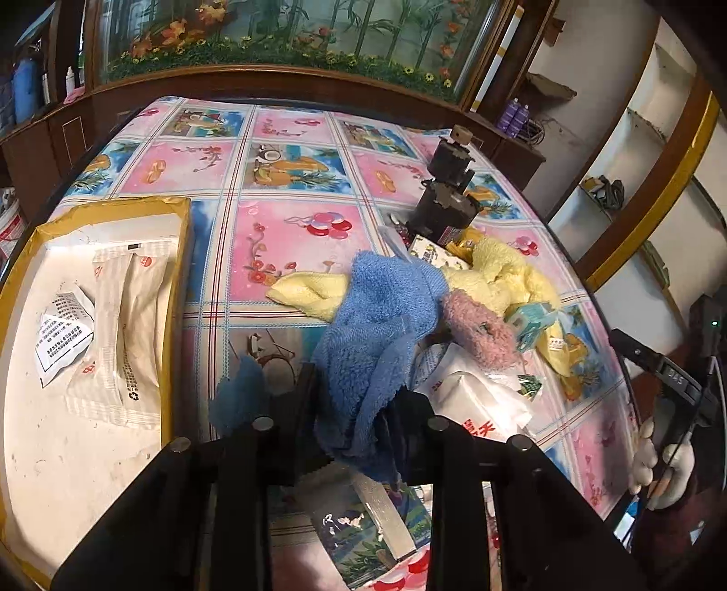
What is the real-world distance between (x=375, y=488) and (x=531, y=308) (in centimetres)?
17.3

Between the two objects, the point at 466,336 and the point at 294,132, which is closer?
the point at 466,336

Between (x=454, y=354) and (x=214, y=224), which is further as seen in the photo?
(x=214, y=224)

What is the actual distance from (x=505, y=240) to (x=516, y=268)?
15.6 centimetres

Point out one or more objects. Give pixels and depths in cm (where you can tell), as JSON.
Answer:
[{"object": "blue towel", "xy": [382, 318]}, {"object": "white tissue pack", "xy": [121, 332], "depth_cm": 12.4}, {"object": "tray", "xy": [180, 255], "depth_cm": 15.2}, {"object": "pink plush", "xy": [480, 332], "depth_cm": 13.8}]

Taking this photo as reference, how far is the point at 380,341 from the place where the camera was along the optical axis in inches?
4.77

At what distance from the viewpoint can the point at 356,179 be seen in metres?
0.33

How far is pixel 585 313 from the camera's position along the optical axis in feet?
0.97

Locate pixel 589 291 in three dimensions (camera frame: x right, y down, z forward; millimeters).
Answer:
(403, -12, 344)

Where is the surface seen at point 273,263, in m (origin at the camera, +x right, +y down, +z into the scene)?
(-0.062, -0.028, 0.222)

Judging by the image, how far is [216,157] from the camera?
29.6 cm

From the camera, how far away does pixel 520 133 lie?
117.4 centimetres

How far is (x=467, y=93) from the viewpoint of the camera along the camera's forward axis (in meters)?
1.04

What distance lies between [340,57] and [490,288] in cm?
124.1

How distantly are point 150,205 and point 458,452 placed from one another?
244mm

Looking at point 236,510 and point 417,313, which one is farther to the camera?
point 417,313

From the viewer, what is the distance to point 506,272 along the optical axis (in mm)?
229

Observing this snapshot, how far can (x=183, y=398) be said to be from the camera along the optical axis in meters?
0.14
